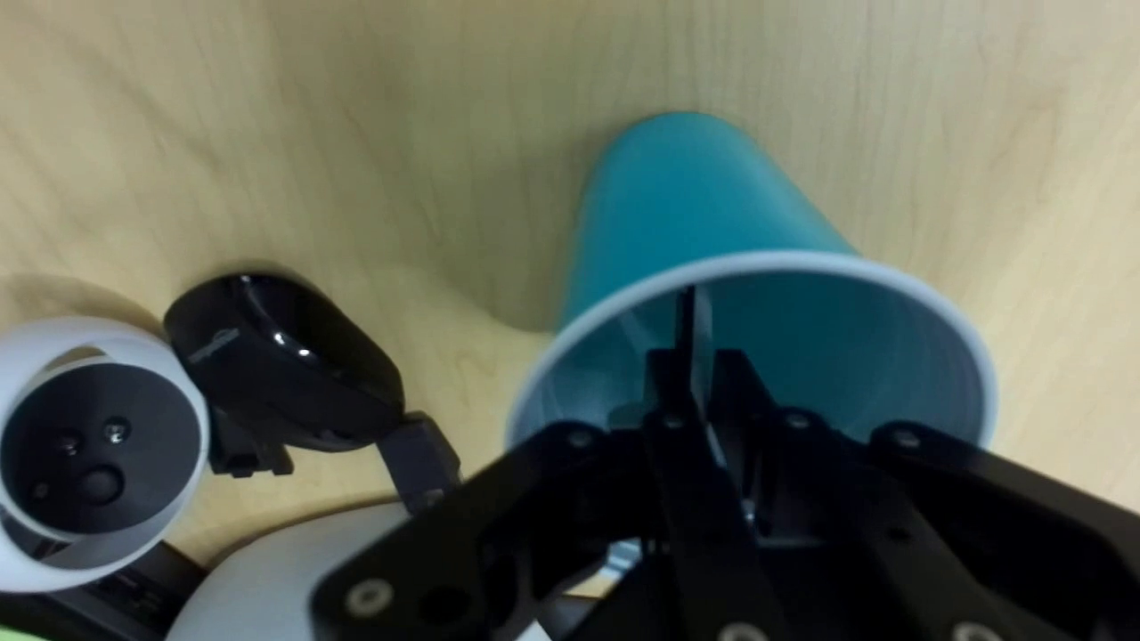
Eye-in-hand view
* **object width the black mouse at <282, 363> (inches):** 2.2
